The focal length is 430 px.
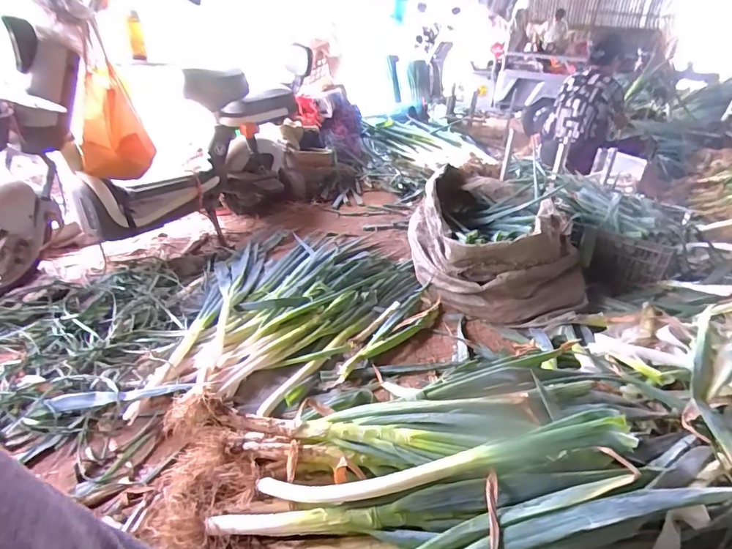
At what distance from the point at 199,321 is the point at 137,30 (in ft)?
4.53

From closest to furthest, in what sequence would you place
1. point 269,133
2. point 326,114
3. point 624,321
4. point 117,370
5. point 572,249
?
point 117,370, point 624,321, point 572,249, point 269,133, point 326,114

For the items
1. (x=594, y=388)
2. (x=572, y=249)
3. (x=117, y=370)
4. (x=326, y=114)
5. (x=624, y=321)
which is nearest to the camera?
(x=594, y=388)

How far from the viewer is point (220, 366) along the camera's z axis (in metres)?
1.16

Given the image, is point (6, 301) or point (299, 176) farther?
point (299, 176)

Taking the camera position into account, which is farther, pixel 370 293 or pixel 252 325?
pixel 370 293

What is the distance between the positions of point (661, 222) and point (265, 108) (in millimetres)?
1629

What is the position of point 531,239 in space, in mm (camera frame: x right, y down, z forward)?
(509, -107, 1323)

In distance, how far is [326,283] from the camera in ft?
5.00

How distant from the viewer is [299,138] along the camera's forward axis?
252.1 cm

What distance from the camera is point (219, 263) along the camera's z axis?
1.68 m

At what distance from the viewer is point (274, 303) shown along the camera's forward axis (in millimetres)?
1399

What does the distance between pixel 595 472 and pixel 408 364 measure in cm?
58.8

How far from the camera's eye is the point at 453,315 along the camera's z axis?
4.989 ft

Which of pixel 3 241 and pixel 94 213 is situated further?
pixel 94 213

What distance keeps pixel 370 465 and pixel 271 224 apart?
4.763 ft

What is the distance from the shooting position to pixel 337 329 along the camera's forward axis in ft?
4.46

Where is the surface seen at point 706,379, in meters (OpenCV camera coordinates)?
(0.832, 0.257, 1.054)

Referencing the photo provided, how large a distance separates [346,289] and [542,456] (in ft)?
2.90

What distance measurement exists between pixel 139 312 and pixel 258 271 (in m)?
0.46

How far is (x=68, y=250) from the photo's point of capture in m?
1.71

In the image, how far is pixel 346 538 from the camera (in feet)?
2.48

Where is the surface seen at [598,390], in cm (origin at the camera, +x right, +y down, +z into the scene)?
(51.3, 25.6, 95.1)
